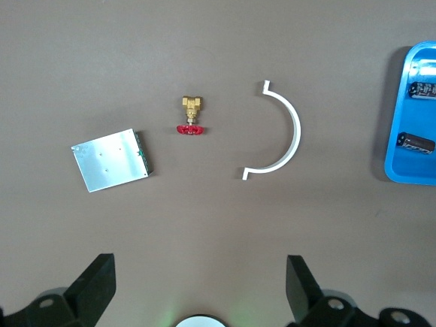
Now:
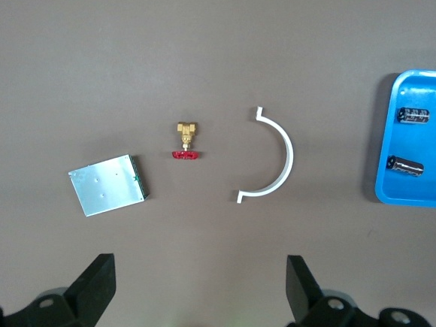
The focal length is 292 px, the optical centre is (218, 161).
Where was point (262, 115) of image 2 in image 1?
[269, 89]
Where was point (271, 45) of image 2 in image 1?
[279, 16]
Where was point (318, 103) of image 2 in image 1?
[327, 77]
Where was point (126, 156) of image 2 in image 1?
[130, 131]
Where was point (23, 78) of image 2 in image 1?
[25, 50]
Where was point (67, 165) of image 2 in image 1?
[70, 139]
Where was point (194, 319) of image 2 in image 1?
[197, 300]
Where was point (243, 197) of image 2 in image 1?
[249, 174]
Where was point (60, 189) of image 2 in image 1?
[63, 165]
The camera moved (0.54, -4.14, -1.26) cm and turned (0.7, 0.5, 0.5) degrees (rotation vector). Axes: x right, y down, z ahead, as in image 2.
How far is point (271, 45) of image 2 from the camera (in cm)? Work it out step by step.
Match in image 1: (279, 16)
Lens distortion: small
Corrected for the turn = (279, 16) rotated by (-0.7, -0.5, -0.5) degrees = (275, 20)
Disparity in y = 20 - 45 = -25 px
Pixels from centre = 20 - 161 = -141 px
Depth = (focal length * move down - pixels from centre * move ahead) / disparity = (292 * (-4.14) - (-141) * (-1.26)) / (-25) = (-1208.88 - 177.66) / (-25) = -1386.54 / (-25) = 55.5 cm
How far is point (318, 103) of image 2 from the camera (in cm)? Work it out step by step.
Match in image 1: (327, 77)
Lens distortion: small
Corrected for the turn = (327, 77) rotated by (-0.7, -0.5, -0.5) degrees = (323, 80)
Disparity in y = 80 - 103 = -23 px
Pixels from centre = 80 - 161 = -81 px
Depth = (focal length * move down - pixels from centre * move ahead) / disparity = (292 * (-4.14) - (-81) * (-1.26)) / (-23) = (-1208.88 - 102.06) / (-23) = -1310.94 / (-23) = 57.0 cm
